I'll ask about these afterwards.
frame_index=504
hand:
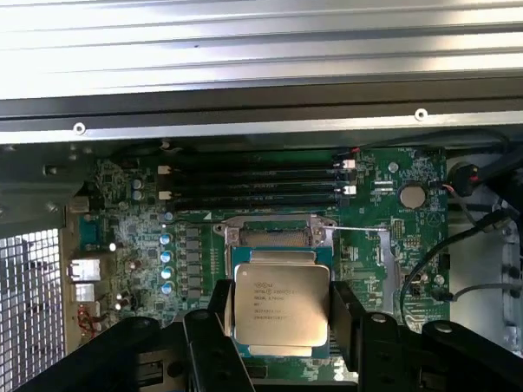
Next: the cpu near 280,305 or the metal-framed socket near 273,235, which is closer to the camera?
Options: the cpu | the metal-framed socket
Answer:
the cpu
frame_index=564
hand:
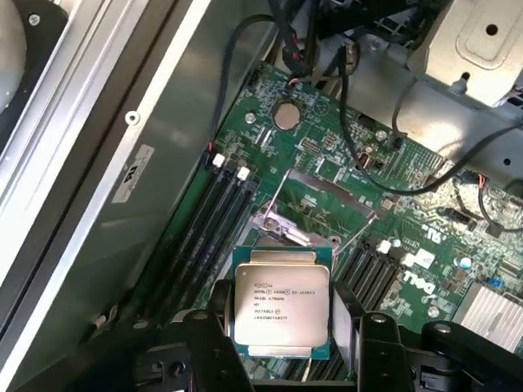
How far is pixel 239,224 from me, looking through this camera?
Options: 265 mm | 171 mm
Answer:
265 mm
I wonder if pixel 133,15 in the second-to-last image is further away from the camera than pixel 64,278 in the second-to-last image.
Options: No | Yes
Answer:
Yes
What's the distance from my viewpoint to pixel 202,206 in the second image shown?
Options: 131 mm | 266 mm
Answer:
266 mm
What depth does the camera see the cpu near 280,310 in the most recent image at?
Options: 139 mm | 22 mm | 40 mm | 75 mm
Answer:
139 mm
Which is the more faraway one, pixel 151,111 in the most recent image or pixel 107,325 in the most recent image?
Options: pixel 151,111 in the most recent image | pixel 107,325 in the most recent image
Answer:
pixel 107,325 in the most recent image
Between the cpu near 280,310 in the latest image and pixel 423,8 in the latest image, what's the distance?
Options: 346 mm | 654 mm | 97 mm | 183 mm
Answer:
183 mm
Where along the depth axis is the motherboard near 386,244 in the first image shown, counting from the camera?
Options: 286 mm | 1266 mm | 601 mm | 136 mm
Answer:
286 mm
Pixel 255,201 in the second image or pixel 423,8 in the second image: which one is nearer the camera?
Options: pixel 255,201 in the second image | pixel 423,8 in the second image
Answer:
pixel 423,8 in the second image
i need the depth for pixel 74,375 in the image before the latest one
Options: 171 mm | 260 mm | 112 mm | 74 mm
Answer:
74 mm
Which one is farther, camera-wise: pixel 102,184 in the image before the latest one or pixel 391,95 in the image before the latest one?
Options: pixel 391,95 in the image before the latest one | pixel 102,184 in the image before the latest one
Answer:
pixel 102,184 in the image before the latest one
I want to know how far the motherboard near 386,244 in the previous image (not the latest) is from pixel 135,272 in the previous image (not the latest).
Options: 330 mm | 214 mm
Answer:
214 mm
